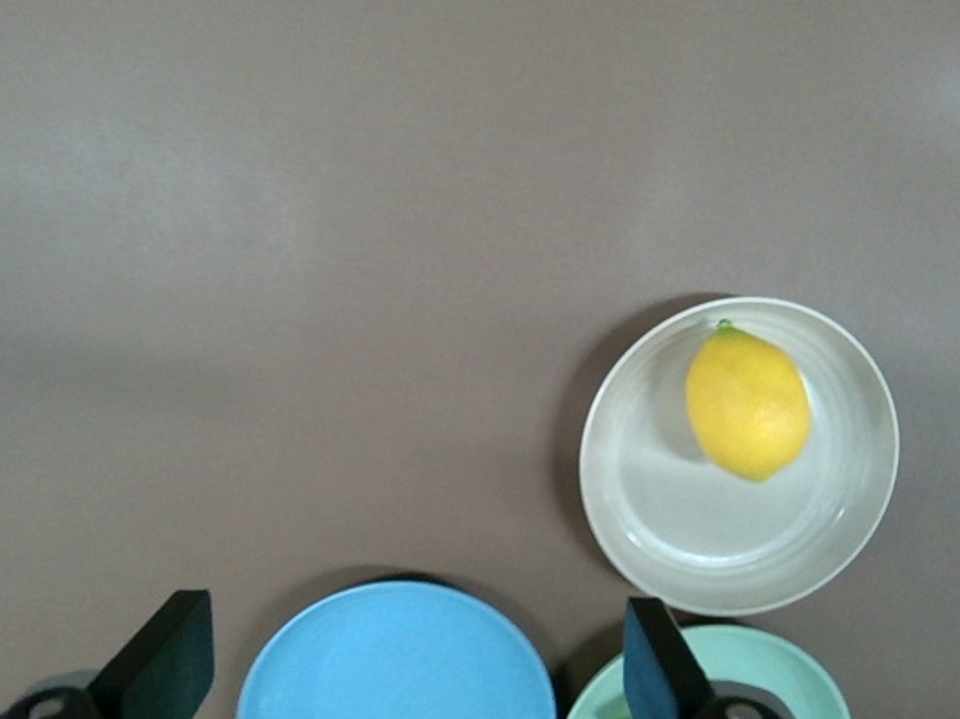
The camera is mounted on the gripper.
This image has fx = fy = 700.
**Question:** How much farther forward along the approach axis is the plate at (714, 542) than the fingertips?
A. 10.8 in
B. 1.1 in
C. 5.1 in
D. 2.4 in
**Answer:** A.

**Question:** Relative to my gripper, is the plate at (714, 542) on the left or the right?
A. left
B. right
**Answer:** B.

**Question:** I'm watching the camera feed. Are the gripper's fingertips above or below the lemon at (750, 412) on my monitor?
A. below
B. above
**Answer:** A.

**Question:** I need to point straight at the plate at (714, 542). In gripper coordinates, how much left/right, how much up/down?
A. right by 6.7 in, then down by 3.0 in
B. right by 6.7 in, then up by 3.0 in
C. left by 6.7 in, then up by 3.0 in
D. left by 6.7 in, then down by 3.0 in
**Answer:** A.

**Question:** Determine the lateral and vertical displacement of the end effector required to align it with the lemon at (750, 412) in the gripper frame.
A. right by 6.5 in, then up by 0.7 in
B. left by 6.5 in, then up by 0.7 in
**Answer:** A.

